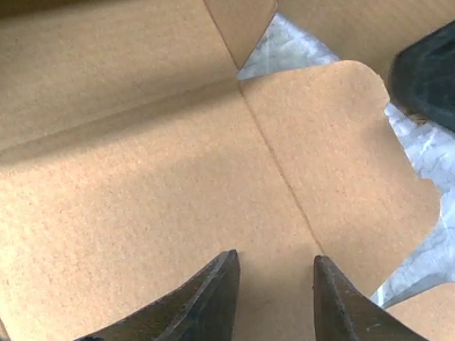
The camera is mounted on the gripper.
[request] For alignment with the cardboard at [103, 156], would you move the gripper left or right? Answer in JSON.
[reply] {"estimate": "left"}
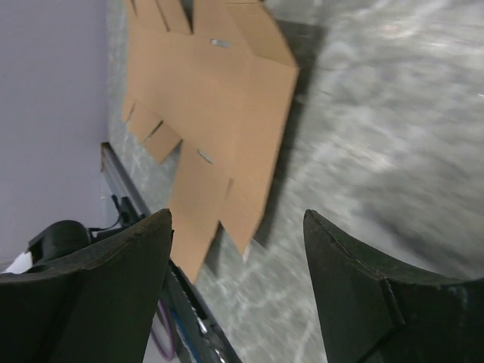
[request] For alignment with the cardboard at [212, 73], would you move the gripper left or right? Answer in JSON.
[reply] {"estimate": "left"}
